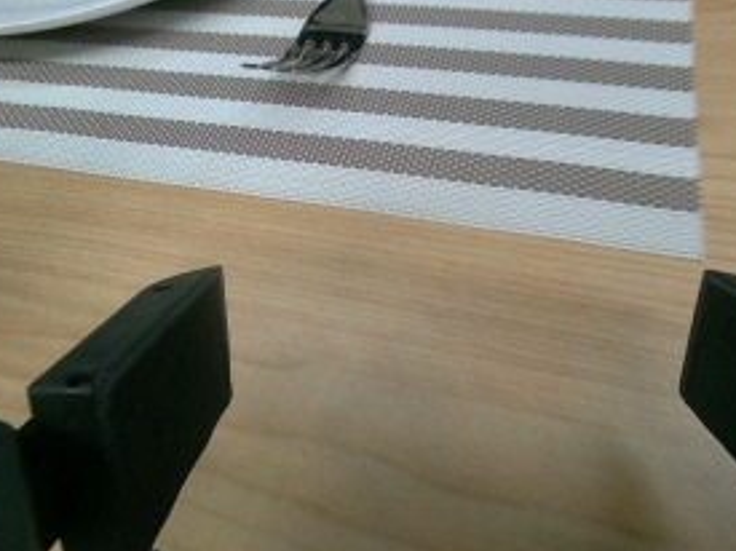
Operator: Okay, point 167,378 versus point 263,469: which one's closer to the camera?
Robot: Point 167,378
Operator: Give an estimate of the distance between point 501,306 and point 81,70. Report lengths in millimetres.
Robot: 173mm
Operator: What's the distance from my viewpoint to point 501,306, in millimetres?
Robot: 135mm
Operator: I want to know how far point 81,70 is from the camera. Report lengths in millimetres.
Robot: 211mm
